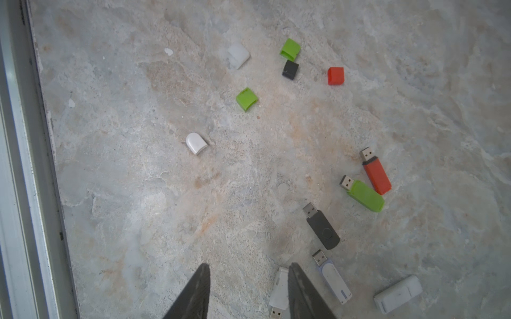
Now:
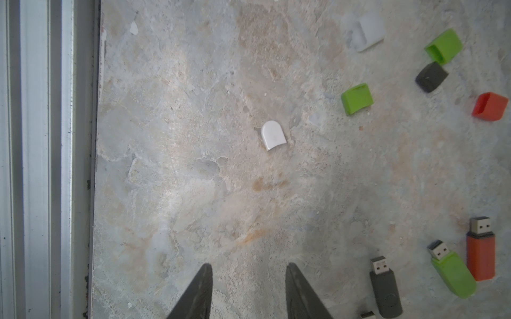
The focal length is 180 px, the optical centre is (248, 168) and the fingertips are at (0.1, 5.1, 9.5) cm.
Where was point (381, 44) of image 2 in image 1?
[250, 60]
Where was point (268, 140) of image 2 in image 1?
[194, 148]
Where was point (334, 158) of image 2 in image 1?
[247, 144]
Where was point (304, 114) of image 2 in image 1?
[215, 121]
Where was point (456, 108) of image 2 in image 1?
[316, 83]
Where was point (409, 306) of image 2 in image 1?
[347, 234]
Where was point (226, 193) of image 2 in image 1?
[175, 198]
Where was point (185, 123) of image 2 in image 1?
[128, 157]
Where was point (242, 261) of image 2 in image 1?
[205, 248]
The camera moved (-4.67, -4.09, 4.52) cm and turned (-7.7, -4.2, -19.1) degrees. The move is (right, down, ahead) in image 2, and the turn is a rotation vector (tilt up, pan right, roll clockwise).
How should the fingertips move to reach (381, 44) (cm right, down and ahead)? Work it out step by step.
Same point in image 1: (250, 60)
Lens distortion: small
Corrected for the turn = (250, 60) rotated by (7.7, 4.2, 19.1) degrees = (307, 33)
Disparity in x = 307 − 381 = -74 px
Pixels from centre = 307 − 248 = 59 px
Depth = (focal length × move right − pixels from centre × move ahead) ÷ disparity = (180 × (-4.67) − 59 × 4.52) ÷ (-74) = (-840.6 − 266.68) ÷ (-74) = -1107.28 ÷ (-74) = 15.0 cm
Right of the camera ≈ 11.2 cm
Down from the camera ≈ -9.7 cm
Offset = (right, down, depth) − fingertips = (11.2, -9.7, 15.0) − (0.1, 5.1, 9.5) = (11.1, -14.8, 5.5) cm
Between the fingers? no
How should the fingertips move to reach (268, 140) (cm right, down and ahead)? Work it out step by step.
Same point in image 1: (194, 148)
Lens distortion: small
Corrected for the turn = (194, 148) rotated by (7.7, 4.2, 19.1) degrees = (220, 109)
Disparity in x = 220 − 268 = -48 px
Pixels from centre = 220 − 248 = -28 px
Depth = (focal length × move right − pixels from centre × move ahead) ÷ disparity = (180 × (-4.67) − (-28) × 4.52) ÷ (-48) = (-840.6 − (-126.56)) ÷ (-48) = -714.04 ÷ (-48) = 14.9 cm
Right of the camera = (x − centre x) × depth ÷ focal length = (268 − 248) × 14.9 ÷ 180 = 1.7 cm
Down from the camera = (y − centre y) × depth ÷ focal length = (140 − 168) × 14.9 ÷ 180 = -2.3 cm
Offset = (right, down, depth) − fingertips = (1.7, -2.3, 14.9) − (0.1, 5.1, 9.5) = (1.6, -7.4, 5.4) cm
Between the fingers? no
